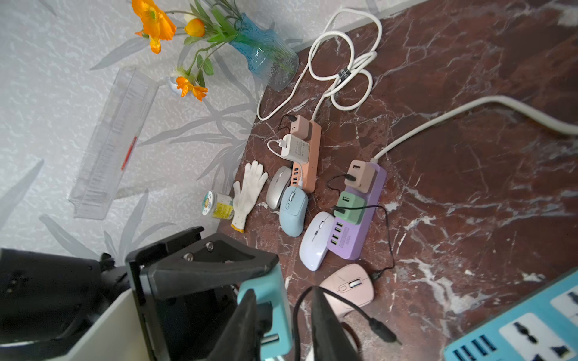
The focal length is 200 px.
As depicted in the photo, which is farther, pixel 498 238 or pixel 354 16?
pixel 354 16

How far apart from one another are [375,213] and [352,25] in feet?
1.468

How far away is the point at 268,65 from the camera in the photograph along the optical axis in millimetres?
597

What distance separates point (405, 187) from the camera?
1.080 ft

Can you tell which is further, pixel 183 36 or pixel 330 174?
pixel 183 36

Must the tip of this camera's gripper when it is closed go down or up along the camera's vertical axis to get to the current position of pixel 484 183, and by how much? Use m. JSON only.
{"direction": "up", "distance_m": 0.048}

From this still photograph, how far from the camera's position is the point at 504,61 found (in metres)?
0.279

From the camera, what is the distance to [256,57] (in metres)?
0.577

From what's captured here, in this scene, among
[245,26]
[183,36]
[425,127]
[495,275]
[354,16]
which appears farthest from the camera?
[183,36]

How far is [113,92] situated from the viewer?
52.7cm

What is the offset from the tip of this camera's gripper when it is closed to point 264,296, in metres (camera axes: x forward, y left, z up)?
(0.021, 0.010, -0.010)

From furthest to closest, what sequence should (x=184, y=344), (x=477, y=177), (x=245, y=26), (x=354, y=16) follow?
(x=245, y=26) > (x=354, y=16) > (x=477, y=177) > (x=184, y=344)

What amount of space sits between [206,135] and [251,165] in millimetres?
190

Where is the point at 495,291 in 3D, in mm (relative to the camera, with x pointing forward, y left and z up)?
(233, -245, -118)

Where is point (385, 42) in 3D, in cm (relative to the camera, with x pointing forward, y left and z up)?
(42.6, -21.7, 27.2)

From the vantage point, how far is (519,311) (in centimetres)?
19.9

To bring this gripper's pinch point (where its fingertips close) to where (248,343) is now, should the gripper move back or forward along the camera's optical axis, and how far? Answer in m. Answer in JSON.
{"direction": "back", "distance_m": 0.021}

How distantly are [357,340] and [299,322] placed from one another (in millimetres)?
122

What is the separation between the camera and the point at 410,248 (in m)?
0.303

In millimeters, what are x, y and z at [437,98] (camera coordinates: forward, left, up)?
(327, -252, 126)

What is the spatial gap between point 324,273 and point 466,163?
0.280 metres

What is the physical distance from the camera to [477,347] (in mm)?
214

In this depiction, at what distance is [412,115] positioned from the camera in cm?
35.0

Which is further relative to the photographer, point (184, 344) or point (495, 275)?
point (495, 275)

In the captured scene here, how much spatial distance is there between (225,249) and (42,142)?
0.636m

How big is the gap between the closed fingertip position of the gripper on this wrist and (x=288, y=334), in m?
0.039

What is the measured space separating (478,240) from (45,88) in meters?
0.873
